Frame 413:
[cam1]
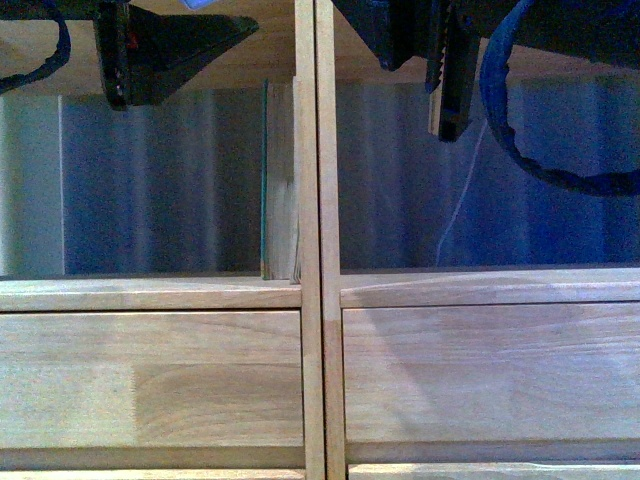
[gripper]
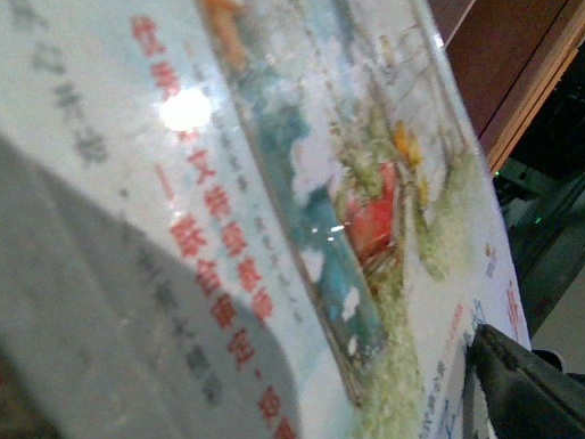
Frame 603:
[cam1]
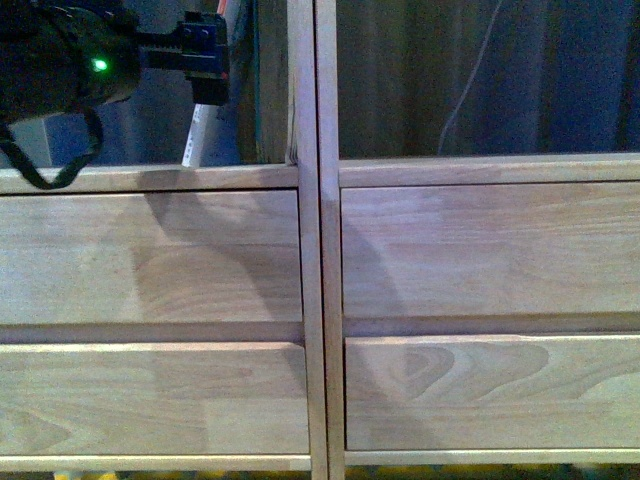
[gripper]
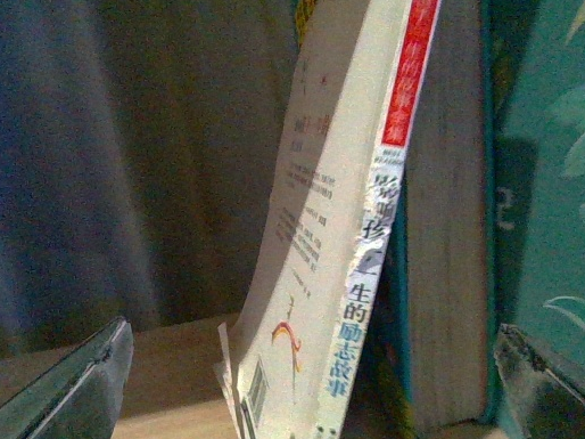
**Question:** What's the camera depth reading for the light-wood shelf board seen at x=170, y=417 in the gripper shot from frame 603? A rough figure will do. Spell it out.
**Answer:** Two hundred eighty-four millimetres.

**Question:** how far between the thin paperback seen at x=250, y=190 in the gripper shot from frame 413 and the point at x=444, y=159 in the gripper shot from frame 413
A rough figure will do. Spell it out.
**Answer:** Sixty-eight millimetres.

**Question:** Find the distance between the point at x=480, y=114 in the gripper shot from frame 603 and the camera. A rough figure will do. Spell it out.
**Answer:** One hundred ninety-seven millimetres.

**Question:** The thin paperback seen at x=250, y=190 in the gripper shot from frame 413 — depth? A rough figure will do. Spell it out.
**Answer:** Sixty-two millimetres.

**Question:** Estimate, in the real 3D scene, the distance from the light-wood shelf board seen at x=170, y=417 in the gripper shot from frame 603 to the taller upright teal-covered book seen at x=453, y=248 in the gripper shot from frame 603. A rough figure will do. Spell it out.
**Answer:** Two hundred six millimetres.

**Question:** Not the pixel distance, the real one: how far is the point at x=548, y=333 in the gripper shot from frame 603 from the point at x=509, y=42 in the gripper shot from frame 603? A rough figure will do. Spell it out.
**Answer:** One hundred fourteen millimetres.

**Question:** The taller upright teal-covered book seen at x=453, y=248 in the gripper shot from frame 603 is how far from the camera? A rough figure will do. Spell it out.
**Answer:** Two hundred eight millimetres.

